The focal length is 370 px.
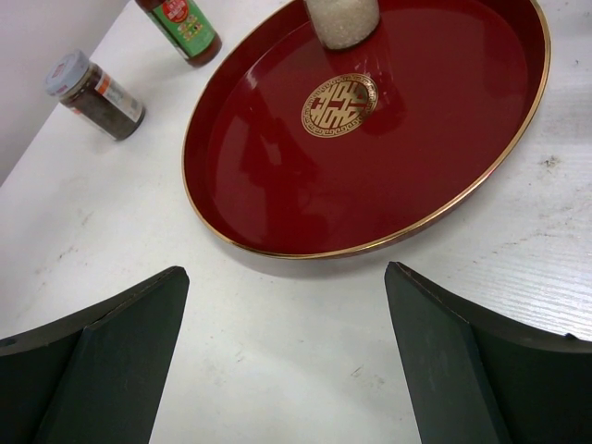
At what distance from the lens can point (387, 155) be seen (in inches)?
10.55

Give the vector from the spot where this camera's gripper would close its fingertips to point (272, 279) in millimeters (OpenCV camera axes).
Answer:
(-14, 21, 123)

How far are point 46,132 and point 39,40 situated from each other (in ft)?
0.624

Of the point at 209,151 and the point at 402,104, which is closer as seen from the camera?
the point at 402,104

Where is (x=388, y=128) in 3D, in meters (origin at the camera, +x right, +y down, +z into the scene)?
(0.070, -0.075, 0.279)

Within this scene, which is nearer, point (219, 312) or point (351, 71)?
point (219, 312)

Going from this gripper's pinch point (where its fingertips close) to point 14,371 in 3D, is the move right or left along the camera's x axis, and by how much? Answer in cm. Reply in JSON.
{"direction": "left", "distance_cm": 4.2}

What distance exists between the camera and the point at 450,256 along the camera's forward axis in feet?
0.727

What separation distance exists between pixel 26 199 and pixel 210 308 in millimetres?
410

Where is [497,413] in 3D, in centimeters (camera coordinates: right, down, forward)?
(3.7, 3.5, 6.7)

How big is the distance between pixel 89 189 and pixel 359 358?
1.299ft

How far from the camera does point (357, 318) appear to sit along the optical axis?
9.09 inches

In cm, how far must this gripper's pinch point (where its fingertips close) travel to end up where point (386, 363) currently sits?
10.4

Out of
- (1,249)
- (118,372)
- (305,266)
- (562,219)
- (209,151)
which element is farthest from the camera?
(1,249)

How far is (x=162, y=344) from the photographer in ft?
0.400

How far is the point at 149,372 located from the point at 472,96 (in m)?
0.264

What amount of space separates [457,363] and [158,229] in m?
0.324

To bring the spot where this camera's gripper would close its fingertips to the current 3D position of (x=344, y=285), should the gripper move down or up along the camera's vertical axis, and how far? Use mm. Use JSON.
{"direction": "down", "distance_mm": 21}

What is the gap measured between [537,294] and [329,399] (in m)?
0.130

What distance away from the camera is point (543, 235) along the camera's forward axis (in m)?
0.204

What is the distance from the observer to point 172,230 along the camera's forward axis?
345 mm

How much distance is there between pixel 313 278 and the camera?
0.257 metres

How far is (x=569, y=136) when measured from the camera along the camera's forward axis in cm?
22.1

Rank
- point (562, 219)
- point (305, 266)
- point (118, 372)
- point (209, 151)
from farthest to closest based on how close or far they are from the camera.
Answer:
point (209, 151), point (305, 266), point (562, 219), point (118, 372)

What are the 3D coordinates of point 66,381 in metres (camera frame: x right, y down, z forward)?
(-0.047, 0.032, 0.072)

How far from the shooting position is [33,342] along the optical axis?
0.240 feet

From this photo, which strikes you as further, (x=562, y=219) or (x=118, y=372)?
(x=562, y=219)
